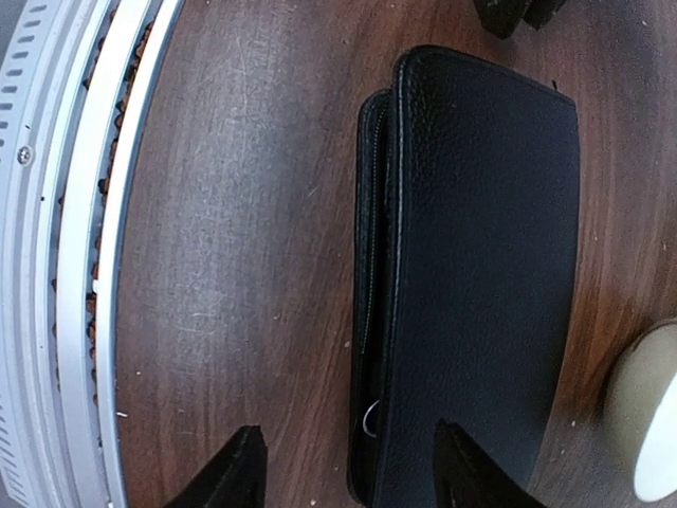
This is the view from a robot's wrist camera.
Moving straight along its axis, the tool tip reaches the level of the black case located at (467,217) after 0.05 m.
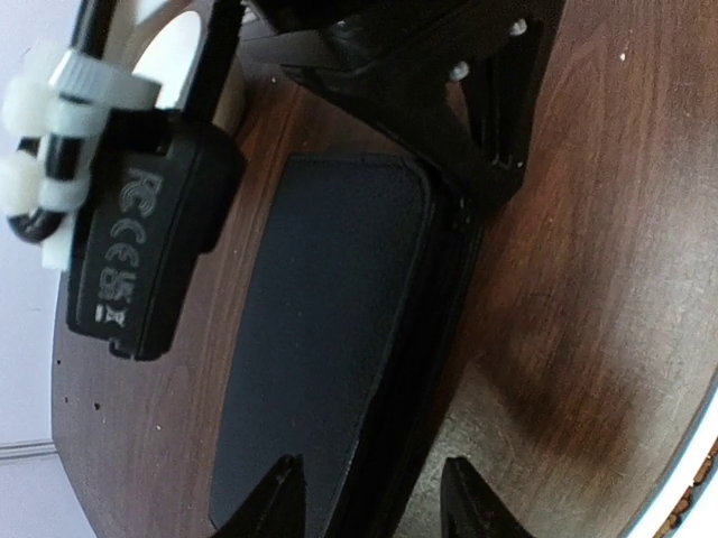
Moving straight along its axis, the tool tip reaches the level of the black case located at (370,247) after 0.07 m.
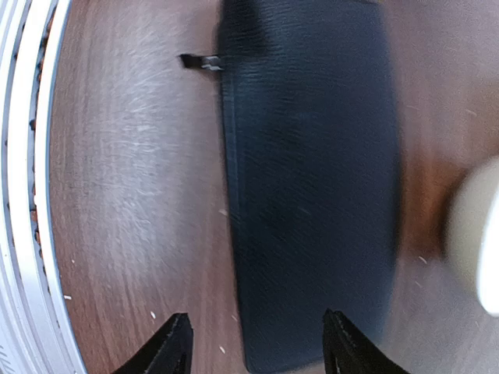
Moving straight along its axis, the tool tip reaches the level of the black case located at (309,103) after 0.09 m.
